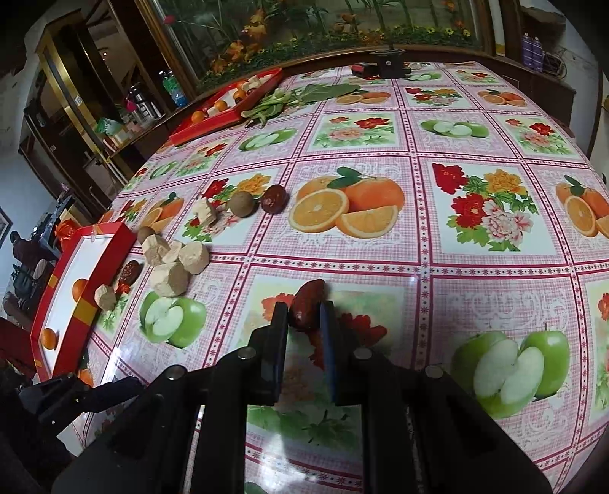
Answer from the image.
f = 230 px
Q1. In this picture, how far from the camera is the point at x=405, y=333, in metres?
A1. 0.109 metres

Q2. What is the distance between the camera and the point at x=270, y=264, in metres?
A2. 0.163 metres

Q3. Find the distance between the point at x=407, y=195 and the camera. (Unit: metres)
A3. 0.162 metres

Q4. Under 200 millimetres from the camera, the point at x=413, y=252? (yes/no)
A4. Yes

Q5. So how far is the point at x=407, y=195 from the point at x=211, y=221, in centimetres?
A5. 17.2 centimetres

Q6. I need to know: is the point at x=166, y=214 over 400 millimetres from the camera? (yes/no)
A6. No

